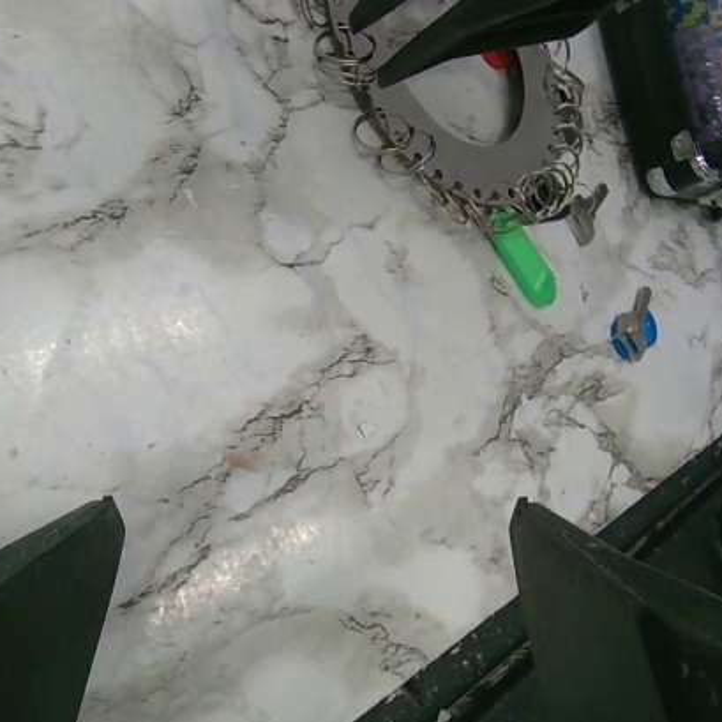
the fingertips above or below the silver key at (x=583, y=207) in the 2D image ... below
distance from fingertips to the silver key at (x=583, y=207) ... 28.2 cm
